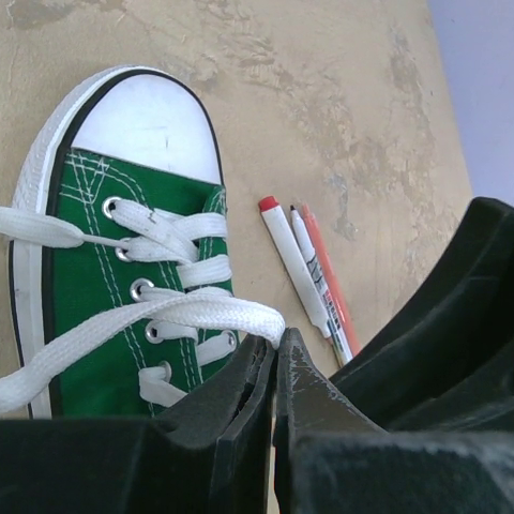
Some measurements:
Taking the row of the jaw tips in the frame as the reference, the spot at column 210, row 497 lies below it.
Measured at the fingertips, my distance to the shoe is 8.0 cm.
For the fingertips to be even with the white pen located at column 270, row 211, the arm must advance 14.0 cm.
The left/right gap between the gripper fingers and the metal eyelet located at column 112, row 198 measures 6.4 cm to the left.
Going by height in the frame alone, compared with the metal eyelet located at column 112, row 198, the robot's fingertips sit lower.
